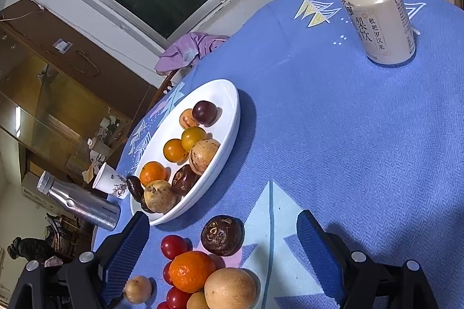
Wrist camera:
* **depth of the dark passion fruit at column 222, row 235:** 7.3 inches
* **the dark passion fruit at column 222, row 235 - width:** 1.6 inches
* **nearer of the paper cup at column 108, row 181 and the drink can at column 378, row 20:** The drink can
